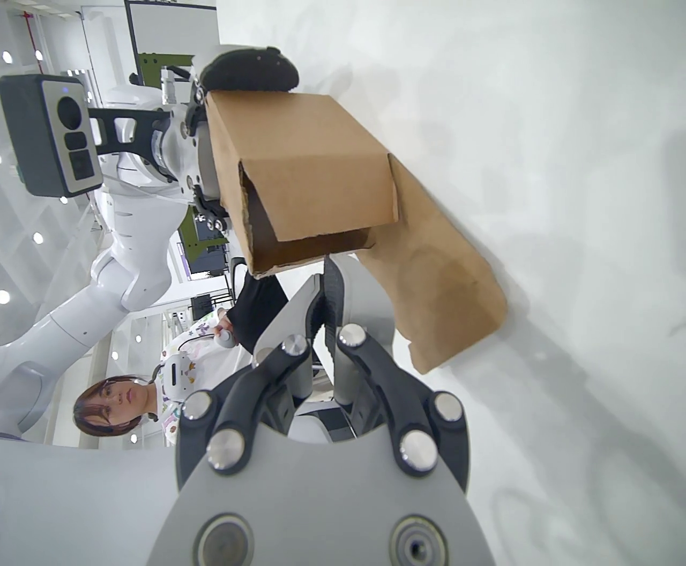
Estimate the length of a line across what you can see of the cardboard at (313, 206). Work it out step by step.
True size ≈ 18.8 cm
Opposite edges: (207, 106), (465, 348)
Size in pixels = √((465 - 207)² + (348 - 106)²) = 354 px
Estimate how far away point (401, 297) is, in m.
0.154
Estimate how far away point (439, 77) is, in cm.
10.0
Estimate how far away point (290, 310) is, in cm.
10.3
